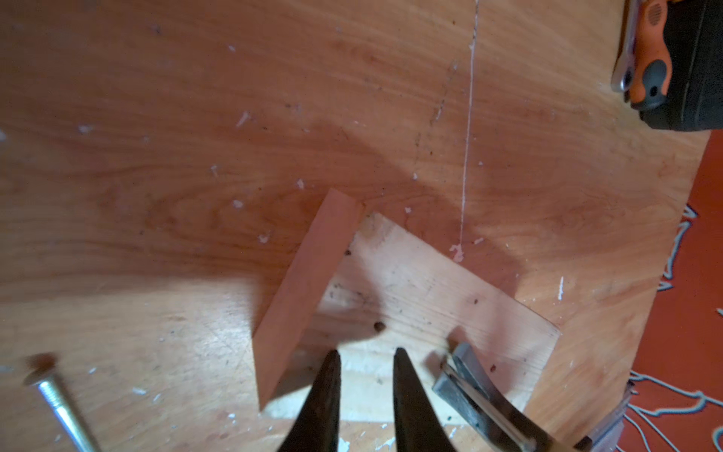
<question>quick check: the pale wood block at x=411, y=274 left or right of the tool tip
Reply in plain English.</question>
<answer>Easy: right.</answer>
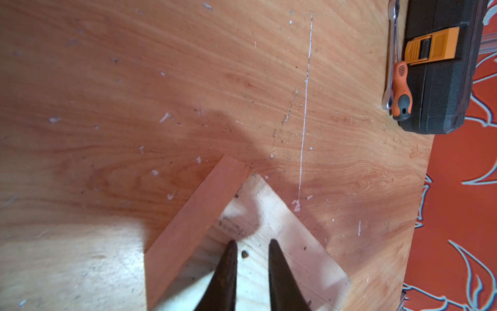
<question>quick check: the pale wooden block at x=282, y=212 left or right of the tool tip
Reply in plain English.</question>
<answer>Easy: right.</answer>
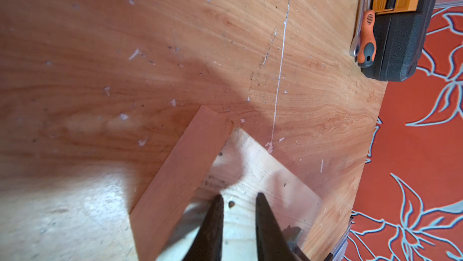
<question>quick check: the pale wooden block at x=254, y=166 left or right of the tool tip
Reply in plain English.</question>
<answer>Easy: right.</answer>
